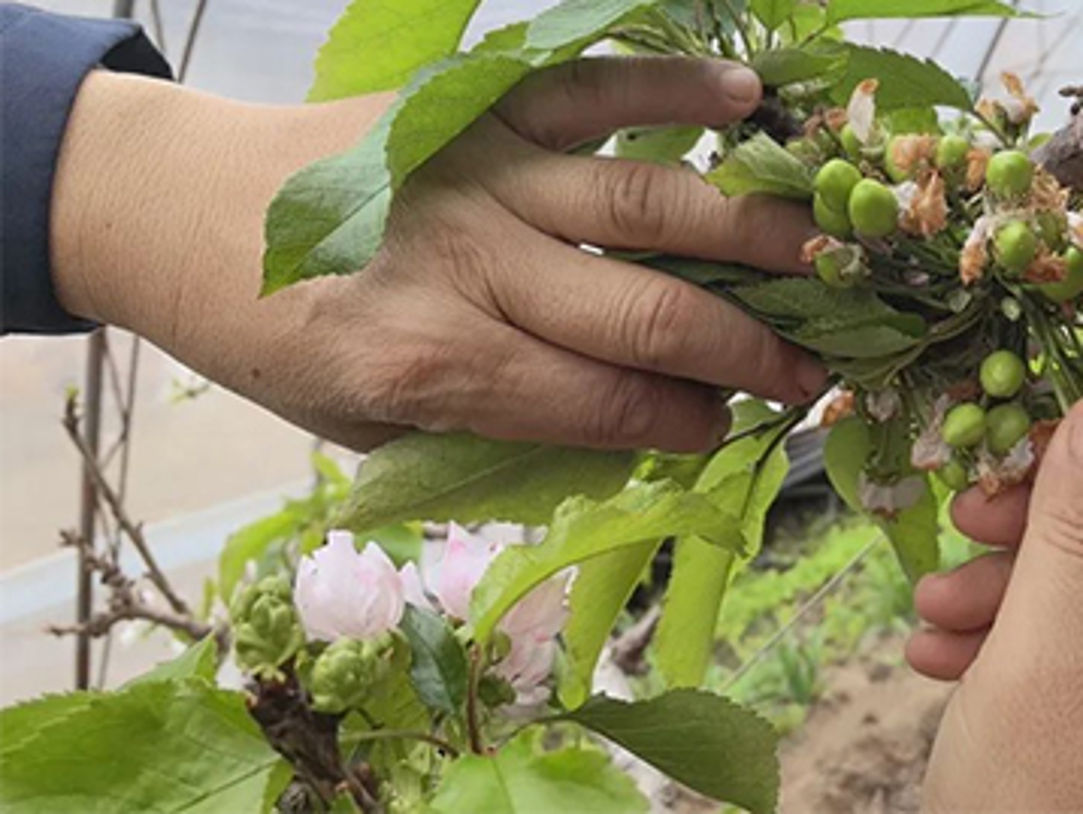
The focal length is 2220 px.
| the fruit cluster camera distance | 48.9 centimetres |
